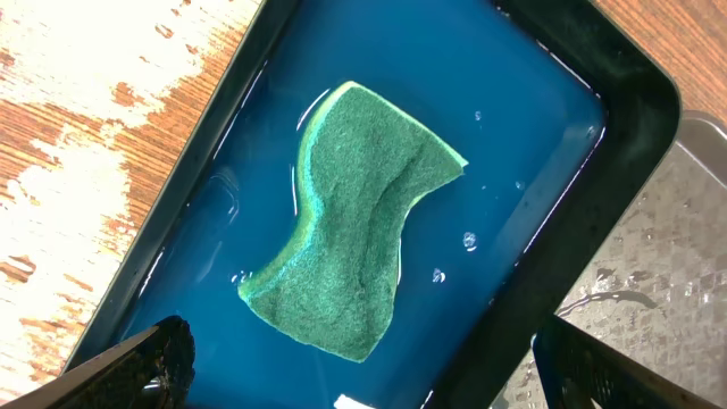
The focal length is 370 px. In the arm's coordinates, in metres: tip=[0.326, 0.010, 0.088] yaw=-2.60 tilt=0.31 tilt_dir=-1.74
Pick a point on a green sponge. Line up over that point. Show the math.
Green sponge: at (358, 227)
Spot straight below the gripper: (327, 246)
Gap right in the image ≈ 0.014 m
Gap up in the image ≈ 0.008 m
Image right, in the arm's axes = (cos(yaw), sin(yaw)) = (cos(-2.60), sin(-2.60)) = (-0.857, -0.516)
Image up, in the arm's axes = (-sin(yaw), cos(yaw)) = (0.516, -0.857)
Move = gap right × image right + gap up × image up = 0.014 × (-0.857, -0.516) + 0.008 × (0.516, -0.857) = (-0.008, -0.014) m
Goal = tip + move = (0.326, 0.010) + (-0.008, -0.014) = (0.318, -0.004) m
Distance to move = √((-0.008)² + (-0.014)²) = 0.016 m
Already lined up (within 0.02 m)? 0.016 < 0.02, so yes
